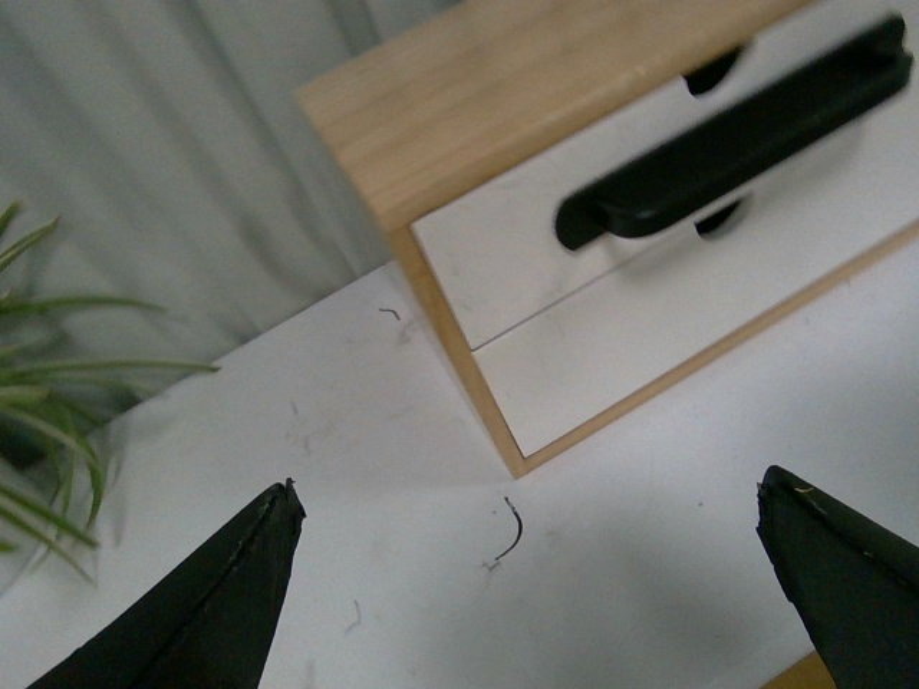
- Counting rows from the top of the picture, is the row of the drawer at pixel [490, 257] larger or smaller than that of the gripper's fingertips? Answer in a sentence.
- The row number is smaller for the drawer at pixel [490, 257].
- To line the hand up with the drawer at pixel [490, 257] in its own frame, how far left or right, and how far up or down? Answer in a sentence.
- It's 6 millimeters right and 24 millimeters down in the gripper's frame.
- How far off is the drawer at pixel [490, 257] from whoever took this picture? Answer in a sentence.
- I'd estimate 261 millimeters.
